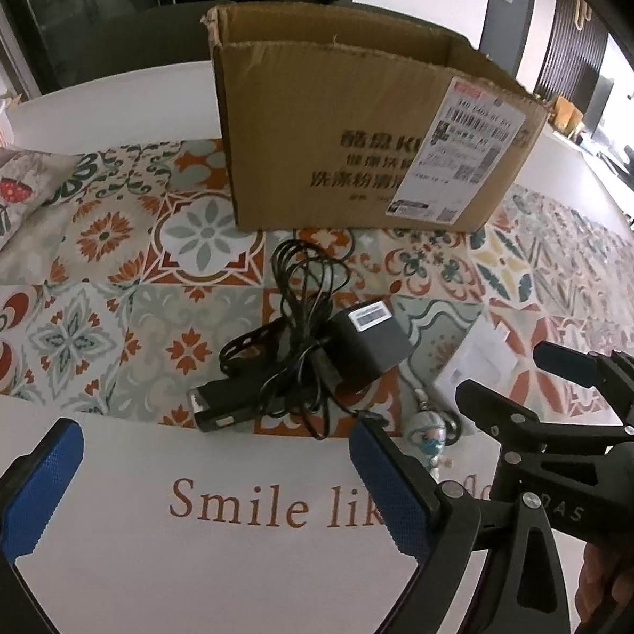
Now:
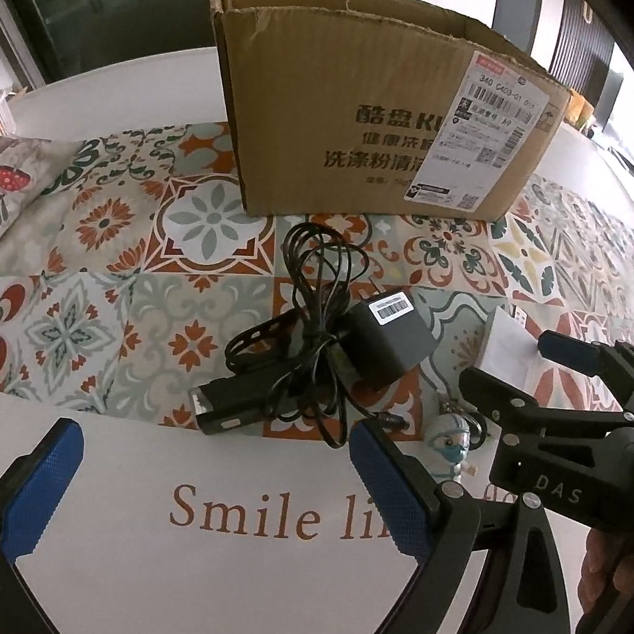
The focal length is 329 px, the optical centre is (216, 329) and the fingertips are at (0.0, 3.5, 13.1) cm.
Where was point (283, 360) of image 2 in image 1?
[273, 363]
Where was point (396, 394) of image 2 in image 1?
[377, 394]
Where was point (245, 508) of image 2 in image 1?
[239, 500]
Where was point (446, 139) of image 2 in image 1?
[425, 159]
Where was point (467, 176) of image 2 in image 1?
[445, 191]
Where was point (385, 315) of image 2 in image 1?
[364, 323]
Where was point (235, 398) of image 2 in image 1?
[229, 398]
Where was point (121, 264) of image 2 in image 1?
[121, 275]
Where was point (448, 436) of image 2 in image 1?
[424, 431]
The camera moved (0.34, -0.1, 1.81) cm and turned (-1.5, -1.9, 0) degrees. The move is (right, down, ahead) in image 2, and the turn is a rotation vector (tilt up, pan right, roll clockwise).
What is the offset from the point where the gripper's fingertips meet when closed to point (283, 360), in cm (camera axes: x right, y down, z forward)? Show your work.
In image 1: (273, 363)
Lens distortion: small
Corrected for the turn = (273, 363) rotated by (1.5, 1.9, 0) degrees = (284, 355)
Parallax in y = 355 − 360 = -5 px, too small to triangulate
Depth ≈ 15.9 cm
Right of the camera = (x − centre x) × depth / focal length = (283 − 216) × 15.9 / 329 = 3.2 cm
Down from the camera = (y − centre y) × depth / focal length = (360 − 329) × 15.9 / 329 = 1.5 cm
From the fingertips = (right, down, depth) − fingertips = (3.2, 1.5, 15.9) − (0.0, 3.5, 13.1) = (3.2, -2.0, 2.8) cm
Is that point where the fingertips would close? no
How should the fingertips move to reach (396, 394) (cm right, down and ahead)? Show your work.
In image 1: (377, 394)
Lens distortion: too large to triangulate
Depth ≈ 16.8 cm
Right of the camera ≈ 10.5 cm
Down from the camera ≈ 3.8 cm
From the fingertips = (right, down, depth) − fingertips = (10.5, 3.8, 16.8) − (0.0, 3.5, 13.1) = (10.5, 0.3, 3.7) cm
Is that point where the fingertips would close? no
